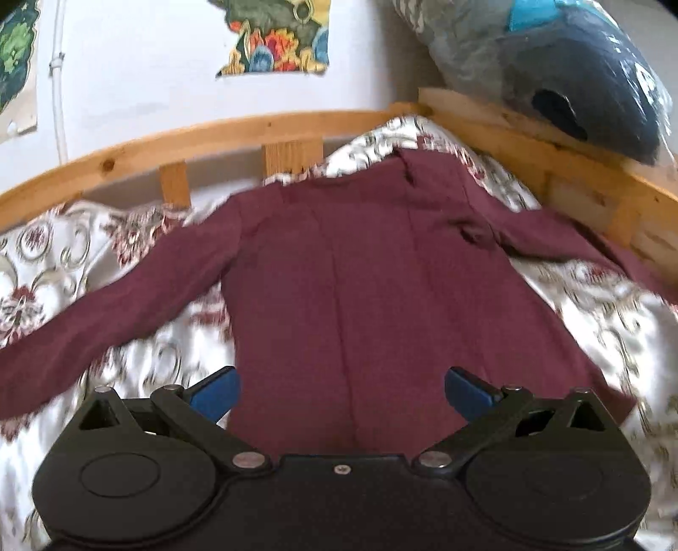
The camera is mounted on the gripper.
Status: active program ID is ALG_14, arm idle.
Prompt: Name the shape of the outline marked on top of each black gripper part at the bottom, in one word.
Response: Oval

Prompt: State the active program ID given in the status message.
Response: ALG_14

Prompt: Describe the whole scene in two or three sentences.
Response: A maroon long-sleeved garment is spread out with its sleeves stretched to the sides on a shiny white bedspread with a floral pattern. Behind it are a wooden rail and a pale wall with colourful decorations, and a clear plastic bag holding dark and blue items sits at the upper right. A black gripper with blue pads reaches in from the bottom.

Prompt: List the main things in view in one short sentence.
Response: A maroon long-sleeved garment, a patterned bedspread, a wooden rail, a stuffed clear plastic bag, a pale wall with colourful pieces on it, and a black gripper with blue pads.

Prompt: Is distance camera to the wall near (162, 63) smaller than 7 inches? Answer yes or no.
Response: No

